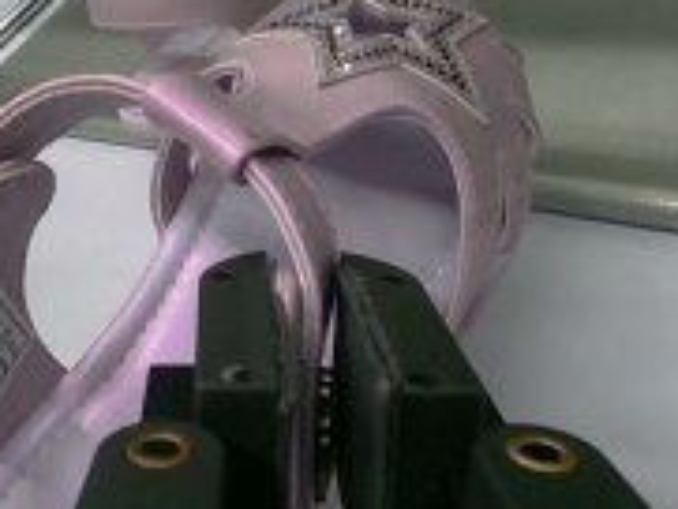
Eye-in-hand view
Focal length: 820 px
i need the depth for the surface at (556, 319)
Estimated at 211 mm.
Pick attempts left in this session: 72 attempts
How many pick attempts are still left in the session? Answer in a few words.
72 attempts
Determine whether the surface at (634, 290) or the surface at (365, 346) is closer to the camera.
The surface at (365, 346) is closest.
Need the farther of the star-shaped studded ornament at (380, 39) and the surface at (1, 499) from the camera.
The star-shaped studded ornament at (380, 39) is further.
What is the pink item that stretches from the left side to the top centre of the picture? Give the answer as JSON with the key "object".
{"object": "sandal"}
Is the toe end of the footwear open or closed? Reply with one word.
Open
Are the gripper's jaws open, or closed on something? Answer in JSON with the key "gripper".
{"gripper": "closed on something"}
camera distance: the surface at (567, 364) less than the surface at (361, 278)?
no
